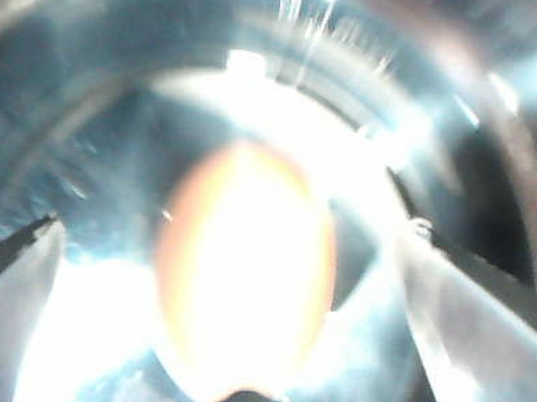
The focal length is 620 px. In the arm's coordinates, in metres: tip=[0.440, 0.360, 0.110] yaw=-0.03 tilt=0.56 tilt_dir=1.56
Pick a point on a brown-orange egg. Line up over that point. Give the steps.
Brown-orange egg: at (245, 265)
Spot straight below the gripper: (238, 231)
Gap right in the picture ≈ 0.002 m
Gap up in the picture ≈ -0.010 m
Picture right, in the arm's axes = (cos(yaw), sin(yaw)) = (cos(-0.03), sin(-0.03)) = (1.000, -0.030)
Picture up, in the arm's axes = (-sin(yaw), cos(yaw)) = (0.030, 1.000)
Move = gap right * picture right + gap up * picture up = 0.002 * (1.000, -0.030) + (-0.010) * (0.030, 1.000) = (0.002, -0.010) m
New position = tip + move = (0.440, 0.360) + (0.002, -0.010) = (0.442, 0.350) m
Length of the move = sqrt(0.002^2 + (-0.010)^2) = 0.010 m
Lined up before moving (within 0.02 m)? 0.010 < 0.02, so yes
